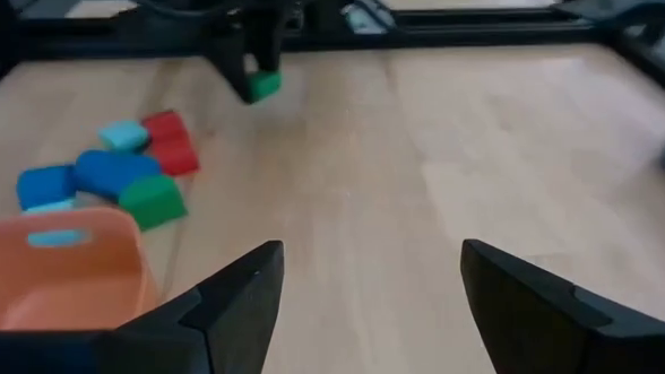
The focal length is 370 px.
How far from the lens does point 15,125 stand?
1.131 feet

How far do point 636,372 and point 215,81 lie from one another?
1.356ft

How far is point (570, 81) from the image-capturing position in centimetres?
40.8

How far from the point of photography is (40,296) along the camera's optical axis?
22.1cm

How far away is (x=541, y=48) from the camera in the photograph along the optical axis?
464 mm

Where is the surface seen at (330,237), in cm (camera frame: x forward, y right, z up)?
(26.0, -0.1, -3.6)

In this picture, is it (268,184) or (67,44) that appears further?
(67,44)

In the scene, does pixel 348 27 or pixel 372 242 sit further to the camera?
pixel 348 27

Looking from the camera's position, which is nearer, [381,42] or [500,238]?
[500,238]

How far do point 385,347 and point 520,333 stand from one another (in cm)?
14.5

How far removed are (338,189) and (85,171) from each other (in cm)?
19.0

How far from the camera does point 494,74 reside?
41.7 centimetres

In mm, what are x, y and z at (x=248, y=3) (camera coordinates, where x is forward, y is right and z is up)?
(291, -66, 144)

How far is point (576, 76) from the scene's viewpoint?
41.5 cm

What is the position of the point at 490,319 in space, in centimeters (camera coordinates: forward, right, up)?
(8.9, 3.9, -3.2)

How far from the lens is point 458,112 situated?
366mm

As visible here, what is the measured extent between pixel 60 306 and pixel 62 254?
0.116 ft

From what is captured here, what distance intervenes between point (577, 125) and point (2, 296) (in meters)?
0.46

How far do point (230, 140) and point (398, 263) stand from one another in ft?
0.61

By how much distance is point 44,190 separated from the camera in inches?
10.49

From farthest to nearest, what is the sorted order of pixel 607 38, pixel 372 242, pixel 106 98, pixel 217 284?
pixel 607 38 → pixel 106 98 → pixel 372 242 → pixel 217 284

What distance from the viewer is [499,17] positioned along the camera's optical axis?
483mm

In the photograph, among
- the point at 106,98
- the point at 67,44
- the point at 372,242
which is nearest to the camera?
the point at 372,242
